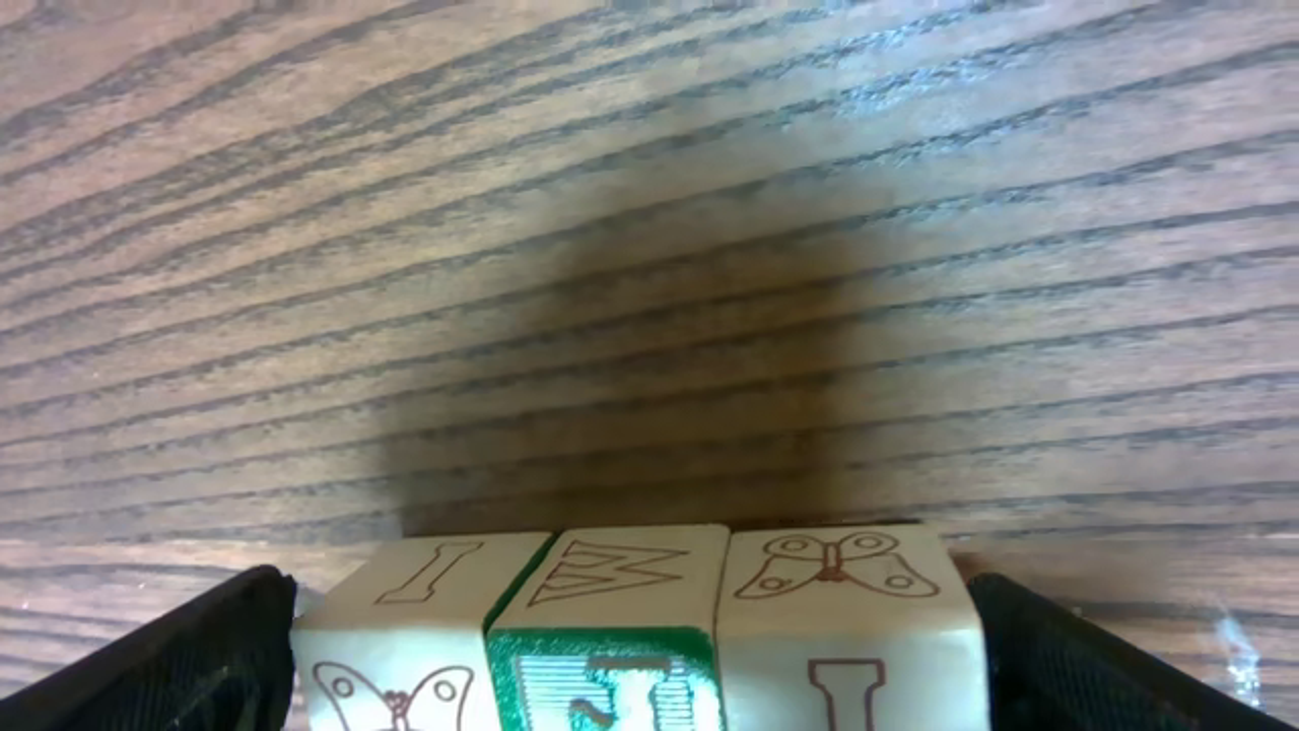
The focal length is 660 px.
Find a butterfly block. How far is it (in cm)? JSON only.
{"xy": [849, 630], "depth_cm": 7.3}
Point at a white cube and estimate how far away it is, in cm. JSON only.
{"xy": [390, 648], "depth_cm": 8.2}
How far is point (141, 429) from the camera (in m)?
0.129
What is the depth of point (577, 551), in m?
0.102
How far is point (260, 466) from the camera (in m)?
0.124
